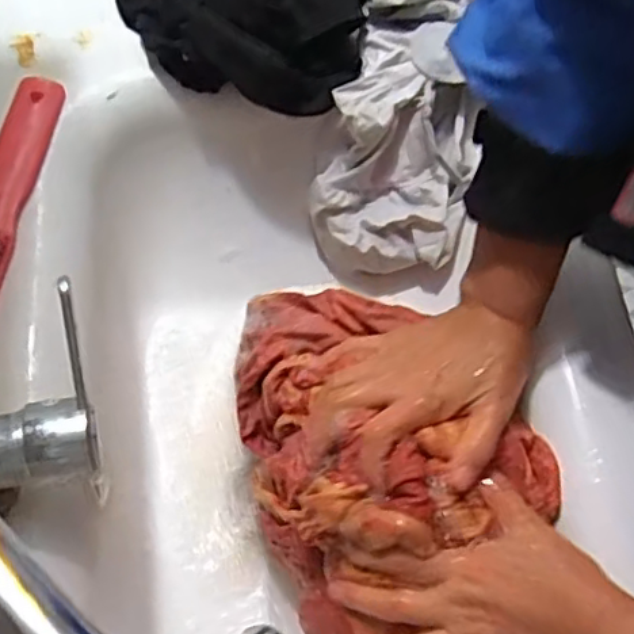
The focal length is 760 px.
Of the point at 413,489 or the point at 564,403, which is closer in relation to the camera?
the point at 413,489

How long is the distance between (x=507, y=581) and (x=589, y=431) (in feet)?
0.402

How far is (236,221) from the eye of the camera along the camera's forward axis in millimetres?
612

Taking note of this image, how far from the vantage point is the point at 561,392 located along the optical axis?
49.6 cm

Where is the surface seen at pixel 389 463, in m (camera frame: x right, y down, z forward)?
(0.041, 0.084, 0.430)

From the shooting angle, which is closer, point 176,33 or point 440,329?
point 440,329

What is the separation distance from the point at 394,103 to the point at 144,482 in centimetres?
32.8

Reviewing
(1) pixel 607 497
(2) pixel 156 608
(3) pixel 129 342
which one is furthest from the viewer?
(3) pixel 129 342

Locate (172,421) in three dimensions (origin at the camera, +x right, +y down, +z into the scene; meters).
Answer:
(-0.110, 0.080, 0.574)

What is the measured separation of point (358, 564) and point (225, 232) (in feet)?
0.948

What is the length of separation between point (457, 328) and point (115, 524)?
28.2 centimetres

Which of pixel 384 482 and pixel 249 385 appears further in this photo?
pixel 249 385

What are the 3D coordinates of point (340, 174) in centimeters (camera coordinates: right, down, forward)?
(1.7, -10.5, 57.5)

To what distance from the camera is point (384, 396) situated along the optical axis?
0.456 meters

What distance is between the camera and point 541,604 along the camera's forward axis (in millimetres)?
402

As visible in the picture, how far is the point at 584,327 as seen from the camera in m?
0.501

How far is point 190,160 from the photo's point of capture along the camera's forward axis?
0.584m

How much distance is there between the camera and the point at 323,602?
0.461 meters

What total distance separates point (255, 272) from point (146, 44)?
7.40 inches

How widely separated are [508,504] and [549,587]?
0.162ft

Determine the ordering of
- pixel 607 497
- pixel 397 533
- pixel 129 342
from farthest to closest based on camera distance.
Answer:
1. pixel 129 342
2. pixel 607 497
3. pixel 397 533

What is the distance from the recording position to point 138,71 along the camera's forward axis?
0.566 meters

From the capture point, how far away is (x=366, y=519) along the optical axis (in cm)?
42.7
